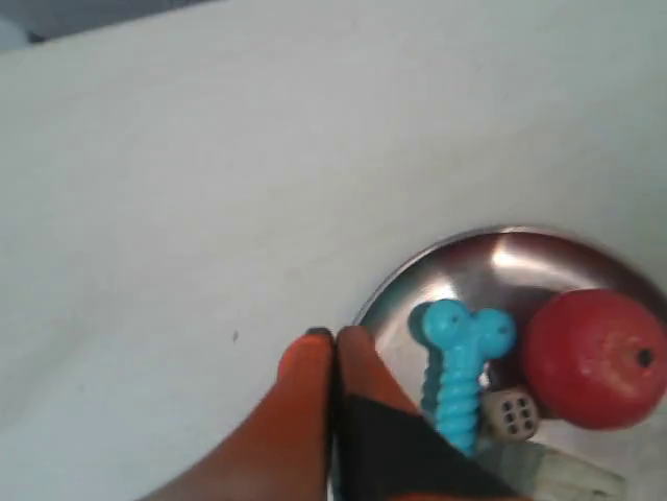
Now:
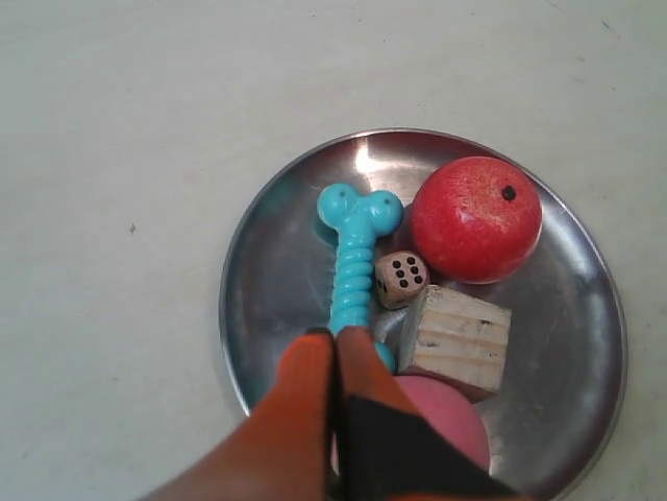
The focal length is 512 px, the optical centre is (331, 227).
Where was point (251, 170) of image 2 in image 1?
[352, 267]
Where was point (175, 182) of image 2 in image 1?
[275, 279]
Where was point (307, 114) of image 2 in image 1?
[411, 199]
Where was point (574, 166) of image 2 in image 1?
out of view
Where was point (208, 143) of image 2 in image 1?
[308, 233]
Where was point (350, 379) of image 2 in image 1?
on the gripper
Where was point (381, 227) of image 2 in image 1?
[493, 353]
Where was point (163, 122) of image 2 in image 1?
[262, 207]
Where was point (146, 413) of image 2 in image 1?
out of view
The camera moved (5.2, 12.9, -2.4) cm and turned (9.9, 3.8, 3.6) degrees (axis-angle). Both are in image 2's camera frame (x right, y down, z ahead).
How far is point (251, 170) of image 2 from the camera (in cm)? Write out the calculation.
In image 1: (352, 267)
Lens distortion: small
Without the rotation = (352, 267) rotated by (-9.9, -3.8, -3.6) degrees = (323, 358)
Parallax in y = 358 - 170 = 188 px
Pixels from centre = 358 - 227 = 131 px
Depth = (focal length * move down - pixels from centre * move ahead) / parallax = (512 * 12.9 - 131 * (-2.4)) / 188 = (6604.8 - (-314.4)) / 188 = 6919.2 / 188 = 36.8 cm
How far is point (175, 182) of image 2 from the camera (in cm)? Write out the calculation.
In image 1: (275, 279)
Lens distortion: small
Without the rotation = (275, 279) rotated by (-9.9, -3.8, -3.6) degrees = (244, 377)
Parallax in y = 377 - 182 = 195 px
Pixels from centre = 377 - 227 = 150 px
Depth = (focal length * move down - pixels from centre * move ahead) / parallax = (512 * 12.9 - 150 * (-2.4)) / 195 = (6604.8 - (-360)) / 195 = 6964.8 / 195 = 35.7 cm
